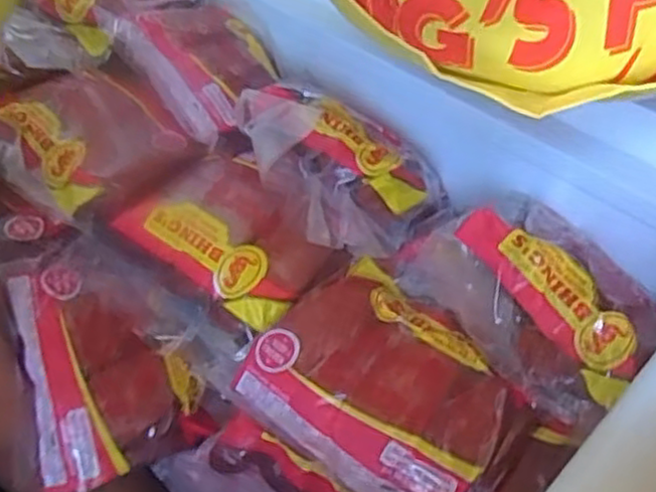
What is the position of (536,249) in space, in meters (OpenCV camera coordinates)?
(0.099, 0.001, 0.339)

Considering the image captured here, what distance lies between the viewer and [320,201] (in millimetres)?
393

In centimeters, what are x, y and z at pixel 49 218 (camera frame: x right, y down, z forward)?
(-16.5, -1.6, 42.8)

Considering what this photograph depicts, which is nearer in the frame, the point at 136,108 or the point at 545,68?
the point at 545,68

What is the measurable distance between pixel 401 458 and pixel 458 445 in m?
0.03

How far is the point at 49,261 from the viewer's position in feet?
1.36

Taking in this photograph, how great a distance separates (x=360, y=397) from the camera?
0.32 meters

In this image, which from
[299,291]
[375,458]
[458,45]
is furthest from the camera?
[299,291]

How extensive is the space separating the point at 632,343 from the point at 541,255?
0.06m

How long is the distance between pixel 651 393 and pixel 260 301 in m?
0.19

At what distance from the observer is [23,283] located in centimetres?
38.3

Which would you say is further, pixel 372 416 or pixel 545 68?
pixel 372 416

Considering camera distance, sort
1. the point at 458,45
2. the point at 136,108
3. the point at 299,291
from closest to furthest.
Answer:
1. the point at 458,45
2. the point at 299,291
3. the point at 136,108

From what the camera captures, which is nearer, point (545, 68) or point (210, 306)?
point (545, 68)

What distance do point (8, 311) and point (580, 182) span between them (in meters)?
0.31

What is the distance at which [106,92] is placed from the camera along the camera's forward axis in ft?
1.50

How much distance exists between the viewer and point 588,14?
0.730ft

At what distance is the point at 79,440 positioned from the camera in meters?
0.36

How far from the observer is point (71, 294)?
0.39 metres

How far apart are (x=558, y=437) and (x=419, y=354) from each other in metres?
0.07

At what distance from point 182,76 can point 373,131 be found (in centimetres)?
13.0

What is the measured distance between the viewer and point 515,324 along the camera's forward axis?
1.086 ft

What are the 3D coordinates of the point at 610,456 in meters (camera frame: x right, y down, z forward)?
(0.095, 0.071, 0.239)
